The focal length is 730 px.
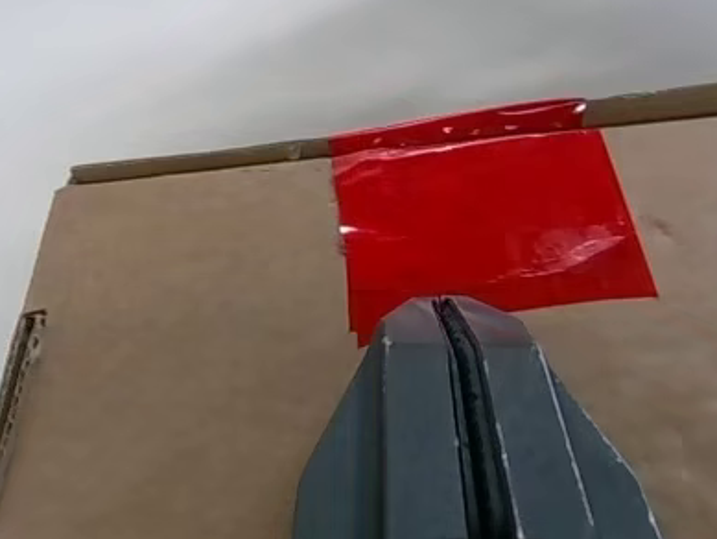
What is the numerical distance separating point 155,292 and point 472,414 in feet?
0.217

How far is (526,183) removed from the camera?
4.80 inches

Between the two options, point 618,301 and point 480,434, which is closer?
point 480,434

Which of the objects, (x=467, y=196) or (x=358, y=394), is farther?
(x=467, y=196)

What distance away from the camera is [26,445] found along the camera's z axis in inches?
4.05

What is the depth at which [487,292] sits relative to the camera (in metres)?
0.109

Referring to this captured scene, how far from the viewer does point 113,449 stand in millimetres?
101

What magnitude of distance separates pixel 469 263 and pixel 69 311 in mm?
64

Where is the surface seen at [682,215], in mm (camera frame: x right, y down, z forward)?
(52, -9, 113)

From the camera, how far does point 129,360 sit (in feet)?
0.359

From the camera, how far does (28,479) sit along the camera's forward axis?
9.9cm

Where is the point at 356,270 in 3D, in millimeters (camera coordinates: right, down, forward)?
(0, 0, 114)

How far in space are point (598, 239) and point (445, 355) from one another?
5.1 cm

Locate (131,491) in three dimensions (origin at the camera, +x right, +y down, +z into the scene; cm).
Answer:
(-3.0, 3.0, 9.7)

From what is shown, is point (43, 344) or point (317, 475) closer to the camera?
point (317, 475)

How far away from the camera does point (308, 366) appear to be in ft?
0.339

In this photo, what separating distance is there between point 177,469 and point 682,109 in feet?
0.352

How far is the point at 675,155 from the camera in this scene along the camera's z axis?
0.122 m

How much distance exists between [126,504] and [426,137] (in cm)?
8.0

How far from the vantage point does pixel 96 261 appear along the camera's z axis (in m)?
0.123
